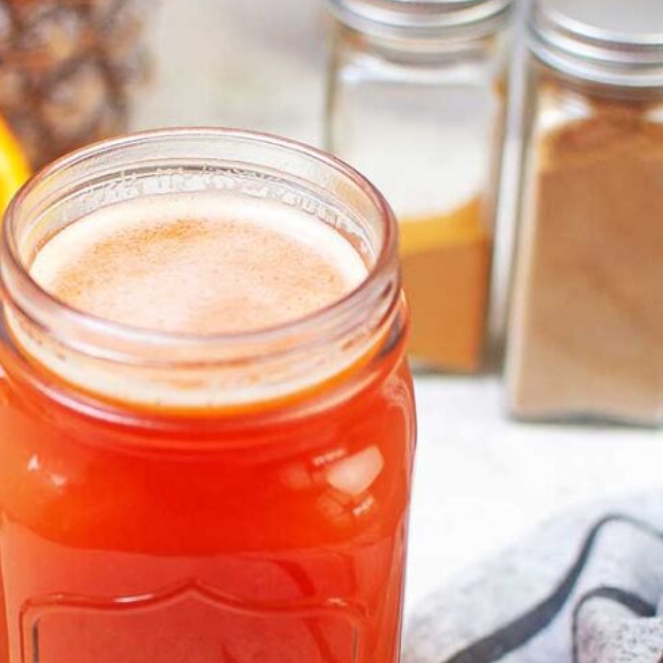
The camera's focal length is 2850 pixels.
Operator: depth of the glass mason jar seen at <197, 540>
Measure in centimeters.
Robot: Measured from the camera, the glass mason jar seen at <197, 540> is 48.4 centimeters away.
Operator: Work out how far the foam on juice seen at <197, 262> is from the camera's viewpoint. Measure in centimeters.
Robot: Looking through the camera, the foam on juice seen at <197, 262> is about 51.8 centimeters away.
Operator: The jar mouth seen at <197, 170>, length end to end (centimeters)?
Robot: Taking its longest dimension, the jar mouth seen at <197, 170> measures about 7.1 centimeters.
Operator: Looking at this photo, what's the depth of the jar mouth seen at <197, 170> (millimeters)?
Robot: The jar mouth seen at <197, 170> appears at a camera distance of 537 millimeters.
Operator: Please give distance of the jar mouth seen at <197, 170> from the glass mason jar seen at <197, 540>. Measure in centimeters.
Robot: The glass mason jar seen at <197, 540> lies at a distance from the jar mouth seen at <197, 170> of about 8.6 centimeters.
